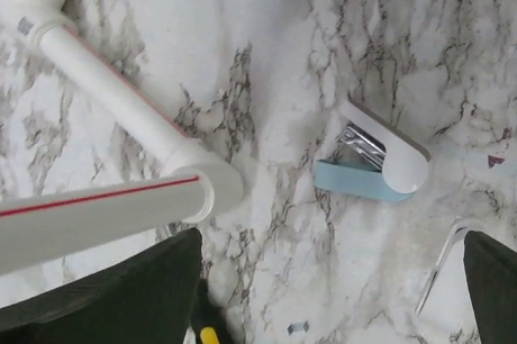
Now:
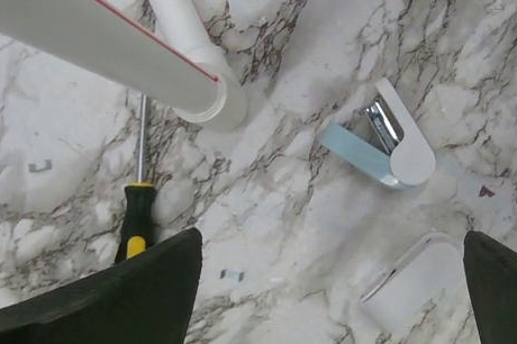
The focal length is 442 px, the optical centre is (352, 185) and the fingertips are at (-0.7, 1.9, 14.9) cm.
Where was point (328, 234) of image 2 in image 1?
[364, 260]
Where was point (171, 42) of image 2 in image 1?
[154, 154]
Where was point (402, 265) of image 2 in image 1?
[441, 265]
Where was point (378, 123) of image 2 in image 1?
[359, 144]
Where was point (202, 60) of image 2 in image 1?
[182, 161]
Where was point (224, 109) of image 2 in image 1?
[217, 198]
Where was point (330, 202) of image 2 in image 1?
[353, 231]
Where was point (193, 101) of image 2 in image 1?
[188, 207]
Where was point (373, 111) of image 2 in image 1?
[350, 136]
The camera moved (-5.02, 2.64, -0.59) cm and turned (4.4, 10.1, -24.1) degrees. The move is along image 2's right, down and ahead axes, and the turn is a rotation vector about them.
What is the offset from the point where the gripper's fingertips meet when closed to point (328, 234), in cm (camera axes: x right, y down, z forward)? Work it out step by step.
In image 1: (364, 260)
Lens distortion: small
With the camera's turn undone = (364, 260) rotated by (-4.4, -10.1, 24.1) degrees = (247, 278)
Shift in x = 247 - 328 = -81 px
Pixels from centre = 247 - 352 = -105 px
Depth = (focal length * move right - pixels from centre * move ahead) / shift = (442 * (-5.02) - (-105) * (-0.59)) / (-81) = (-2218.84 - 61.95) / (-81) = -2280.79 / (-81) = 28.2 cm
Right of the camera = (x - centre x) * depth / focal length = (328 - 352) * 28.2 / 442 = -1.5 cm
Down from the camera = (y - centre y) * depth / focal length = (234 - 185) * 28.2 / 442 = 3.1 cm
Offset = (right, down, depth) - fingertips = (-1.5, 3.1, 28.2) - (-0.7, 1.9, 14.9) = (-0.8, 1.2, 13.3) cm
Between the fingers? no
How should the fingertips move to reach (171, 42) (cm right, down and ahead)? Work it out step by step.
In image 1: (154, 154)
Lens distortion: small
With the camera's turn undone = (154, 154) rotated by (-4.4, -10.1, 24.1) degrees = (83, 84)
Shift in x = 83 - 171 = -88 px
Pixels from centre = 83 - 352 = -269 px
Depth = (focal length * move right - pixels from centre * move ahead) / shift = (442 * (-5.02) - (-269) * (-0.59)) / (-88) = (-2218.84 - 158.71) / (-88) = -2377.55 / (-88) = 27.0 cm
Right of the camera = (x - centre x) * depth / focal length = (171 - 352) * 27.0 / 442 = -11.1 cm
Down from the camera = (y - centre y) * depth / focal length = (42 - 185) * 27.0 / 442 = -8.7 cm
Offset = (right, down, depth) - fingertips = (-11.1, -8.7, 27.0) - (-0.7, 1.9, 14.9) = (-10.4, -10.6, 12.1) cm
Between the fingers? no
